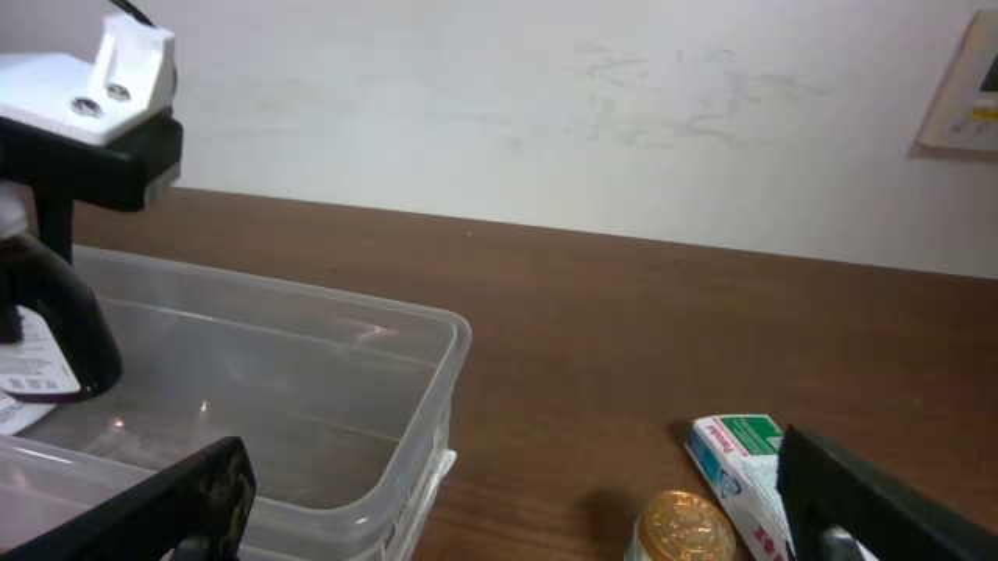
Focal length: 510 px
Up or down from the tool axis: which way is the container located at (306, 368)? down
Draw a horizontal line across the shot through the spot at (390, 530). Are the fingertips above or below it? above
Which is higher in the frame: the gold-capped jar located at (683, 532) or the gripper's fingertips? the gripper's fingertips
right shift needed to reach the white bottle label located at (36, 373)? no
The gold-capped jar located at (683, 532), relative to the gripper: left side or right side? right
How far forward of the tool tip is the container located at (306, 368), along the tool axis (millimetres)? 184 millimetres
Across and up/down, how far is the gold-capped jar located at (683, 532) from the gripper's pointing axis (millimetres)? right by 82 millimetres and down by 121 millimetres
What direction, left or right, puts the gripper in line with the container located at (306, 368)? left
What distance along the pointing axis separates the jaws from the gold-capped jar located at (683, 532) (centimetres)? 8.2 centimetres
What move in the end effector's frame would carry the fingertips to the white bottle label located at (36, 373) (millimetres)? left by 220 millimetres, down by 70 millimetres and forward by 126 millimetres
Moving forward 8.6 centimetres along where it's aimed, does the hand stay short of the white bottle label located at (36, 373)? yes
